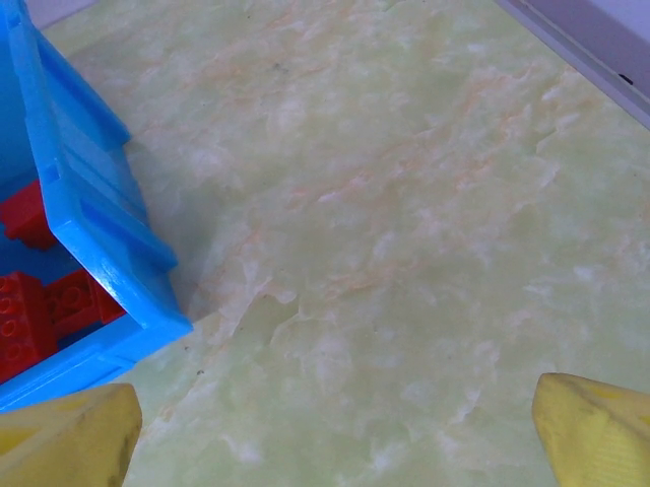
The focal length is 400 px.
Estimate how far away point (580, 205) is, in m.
0.250
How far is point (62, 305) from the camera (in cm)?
25.7
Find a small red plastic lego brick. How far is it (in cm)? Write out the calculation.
Location: (23, 218)
Edge pixels: (16, 192), (34, 247)
Span in the image = √((34 - 16)² + (247 - 192)²) = 58 px
True span ≈ 4.2 cm
Distance = focal length · true span / span in the image = 400 · 4.2 / 58 = 29.0 cm
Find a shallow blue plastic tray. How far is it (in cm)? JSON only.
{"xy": [55, 132], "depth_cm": 20.0}
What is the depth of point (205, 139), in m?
0.325
